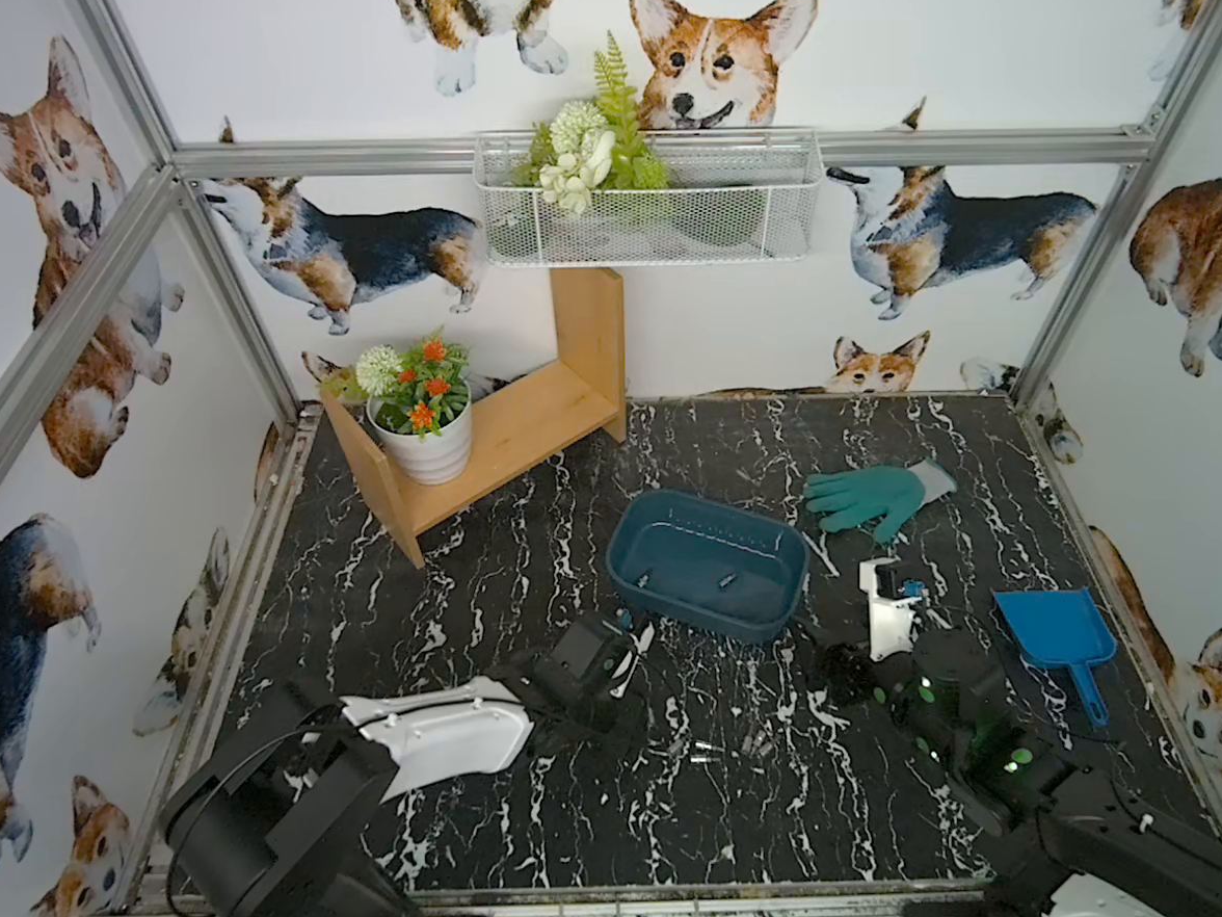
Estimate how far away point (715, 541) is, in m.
1.069
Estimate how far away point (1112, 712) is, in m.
0.903
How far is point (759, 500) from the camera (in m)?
1.119
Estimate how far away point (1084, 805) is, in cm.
57.1
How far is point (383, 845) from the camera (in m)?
0.822
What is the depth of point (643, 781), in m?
0.869
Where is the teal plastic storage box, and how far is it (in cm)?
(712, 567), 105.3 cm
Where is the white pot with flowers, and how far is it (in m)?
(419, 402), 0.941 m
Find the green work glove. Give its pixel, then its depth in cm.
(845, 500), 109.8 cm
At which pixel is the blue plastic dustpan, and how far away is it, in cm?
(1055, 628), 97.8 cm
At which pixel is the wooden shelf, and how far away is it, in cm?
(522, 425), 113.8 cm
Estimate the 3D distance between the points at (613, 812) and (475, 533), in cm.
42.1
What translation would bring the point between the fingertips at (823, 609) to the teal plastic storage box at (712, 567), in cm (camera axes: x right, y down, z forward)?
-9.6, -1.8, 21.9
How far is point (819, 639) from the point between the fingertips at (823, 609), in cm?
9.9
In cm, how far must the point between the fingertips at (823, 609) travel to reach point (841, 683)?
10.8
